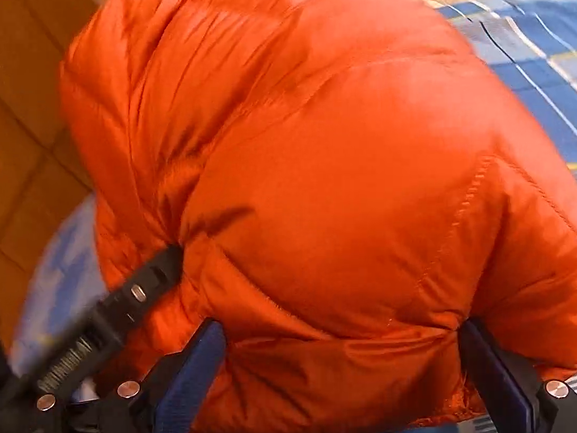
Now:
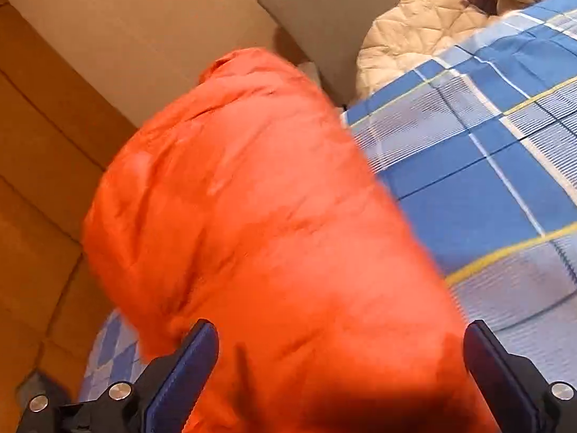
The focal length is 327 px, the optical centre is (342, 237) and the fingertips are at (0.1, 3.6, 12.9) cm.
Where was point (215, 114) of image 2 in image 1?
out of view
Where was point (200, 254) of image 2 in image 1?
[250, 75]
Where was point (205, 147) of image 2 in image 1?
out of view
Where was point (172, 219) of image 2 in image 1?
[212, 34]
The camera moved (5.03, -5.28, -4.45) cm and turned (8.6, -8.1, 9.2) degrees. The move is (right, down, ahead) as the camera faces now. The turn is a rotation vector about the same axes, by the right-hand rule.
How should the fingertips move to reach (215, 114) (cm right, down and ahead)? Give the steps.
Match in image 1: out of view, so can't triangulate
Depth: about 19.9 cm
Right of the camera: about -8.6 cm
Down from the camera: about -8.4 cm
From the fingertips = (right, down, depth) - fingertips = (-8.6, -8.4, 19.9) - (0.1, 3.6, 12.9) = (-8.7, -12.0, 7.0) cm
Is that point where the fingertips would close? no
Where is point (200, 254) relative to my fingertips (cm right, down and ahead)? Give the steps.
Match in image 1: (250, 75)
Lens distortion: too large to triangulate
Depth: about 16.9 cm
Right of the camera: about -7.8 cm
Down from the camera: about 1.0 cm
From the fingertips = (right, down, depth) - fingertips = (-7.8, 1.0, 16.9) - (0.1, 3.6, 12.9) = (-7.9, -2.6, 4.0) cm
Is that point where the fingertips would close? no
